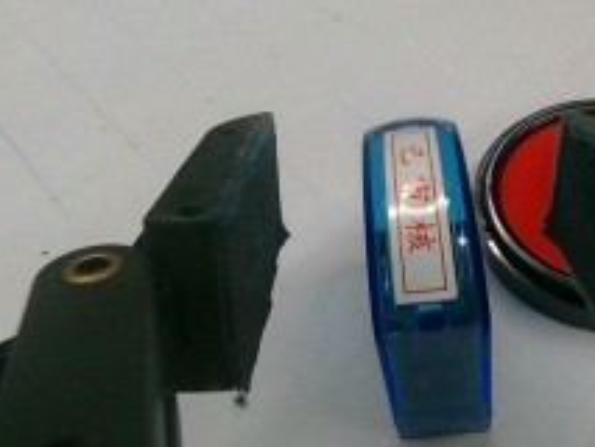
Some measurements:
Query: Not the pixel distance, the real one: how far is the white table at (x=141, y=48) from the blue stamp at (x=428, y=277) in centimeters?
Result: About 18.7 cm.
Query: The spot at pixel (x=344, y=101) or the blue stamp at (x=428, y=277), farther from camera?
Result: The farther one is the spot at pixel (x=344, y=101).
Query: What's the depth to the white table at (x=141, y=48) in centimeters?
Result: It's about 24.7 cm away.
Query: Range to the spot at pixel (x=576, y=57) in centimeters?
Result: I'd say 19.5 cm.
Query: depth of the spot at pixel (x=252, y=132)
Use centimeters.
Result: The camera is 10.4 cm from the spot at pixel (x=252, y=132).
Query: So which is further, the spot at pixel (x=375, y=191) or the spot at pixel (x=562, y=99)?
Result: I think the spot at pixel (x=562, y=99).
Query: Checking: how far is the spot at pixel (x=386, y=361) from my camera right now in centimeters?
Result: I'd say 10.7 cm.
